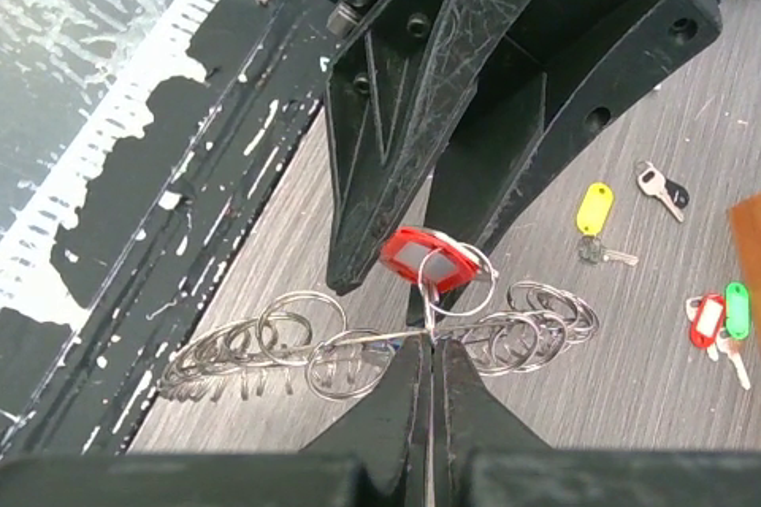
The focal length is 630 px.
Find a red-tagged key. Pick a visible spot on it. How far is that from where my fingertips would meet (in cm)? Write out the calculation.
Where the fingertips would meet: at (432, 352), depth ≈ 14.9 cm
Red-tagged key: at (452, 266), depth ≈ 17.7 cm
Ahead = object depth − fingertip depth = 17.7 − 14.9 = 2.8 cm
Right of the fingertips ≈ 0.5 cm
Down from the fingertips ≈ -2.1 cm
Distance = √(ahead² + right² + down²) = √(2.8² + 0.5² + (-2.1)²) = 3.5 cm
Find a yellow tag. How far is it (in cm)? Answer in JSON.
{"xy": [596, 203], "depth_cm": 50.7}
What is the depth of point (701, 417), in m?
0.485
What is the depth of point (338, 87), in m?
0.203
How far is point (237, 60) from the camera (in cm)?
45.9
